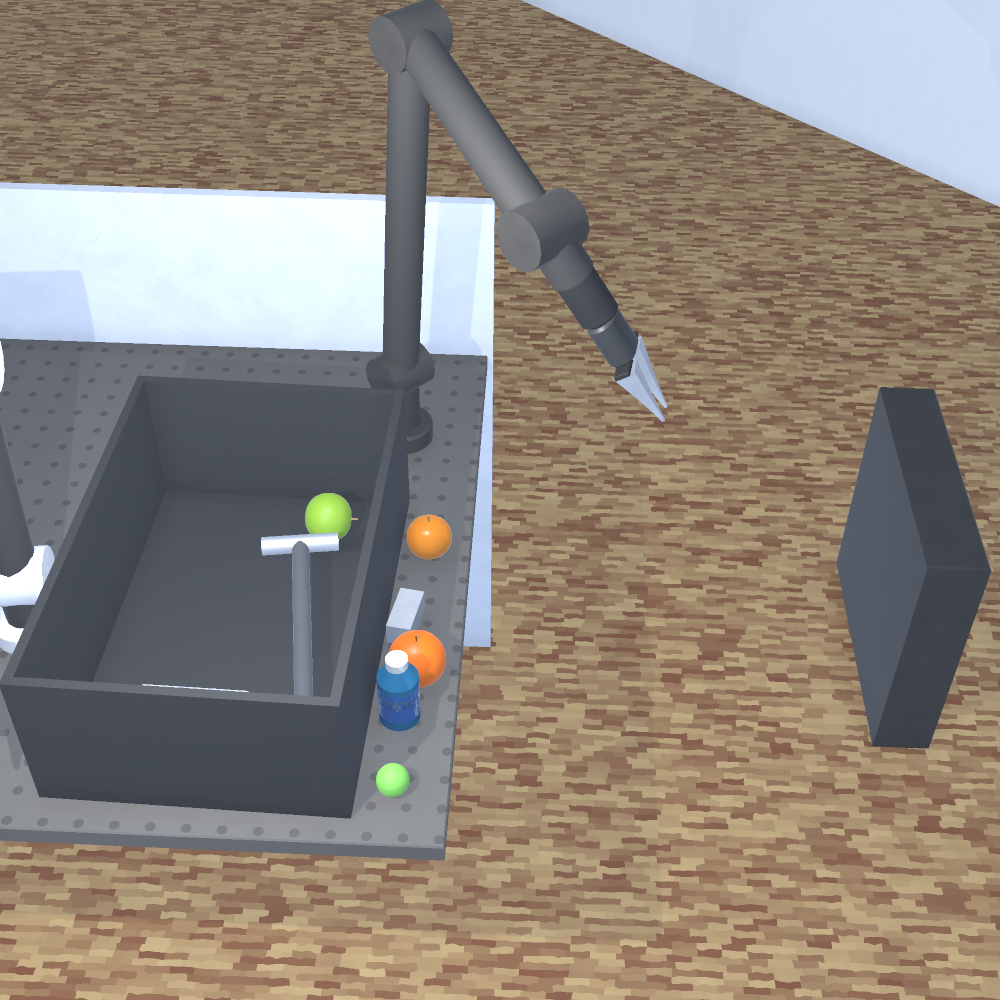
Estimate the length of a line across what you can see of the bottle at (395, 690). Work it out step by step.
Actual size ≈ 5.5 cm
Endpoints: (377, 691), (419, 689)
Size in pixels = √((419 - 377)² + (691 - 689)²) = 42 px
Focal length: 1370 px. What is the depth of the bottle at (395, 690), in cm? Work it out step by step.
Distance = focal length × actual size / size in pixels = 1370 × 5.5 / 42 = 179.4 cm
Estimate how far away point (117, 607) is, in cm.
196.9
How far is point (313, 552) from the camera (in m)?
2.075
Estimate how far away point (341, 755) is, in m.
1.638
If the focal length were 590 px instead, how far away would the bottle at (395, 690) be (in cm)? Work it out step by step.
Distance = focal length × actual size / size in pixels = 590 × 5.5 / 42 = 77.3 cm
